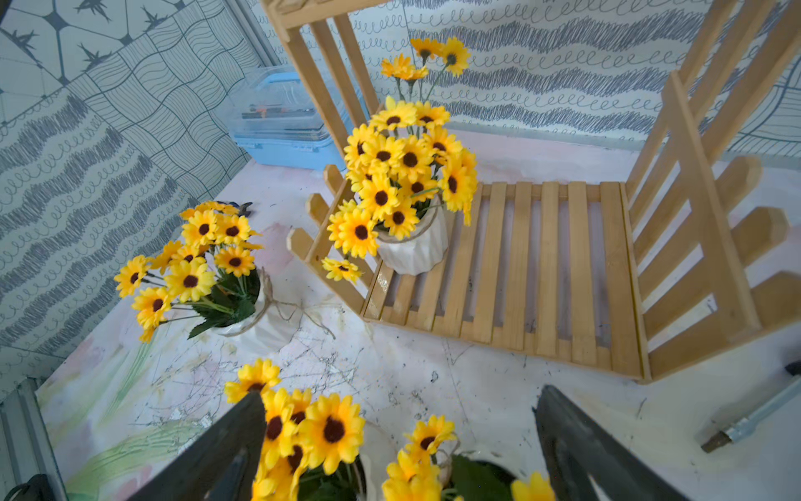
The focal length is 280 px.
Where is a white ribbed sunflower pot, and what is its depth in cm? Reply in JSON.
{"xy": [413, 254], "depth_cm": 31.2}
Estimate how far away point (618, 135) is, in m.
0.409
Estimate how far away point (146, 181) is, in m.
0.547
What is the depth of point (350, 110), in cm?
26.0
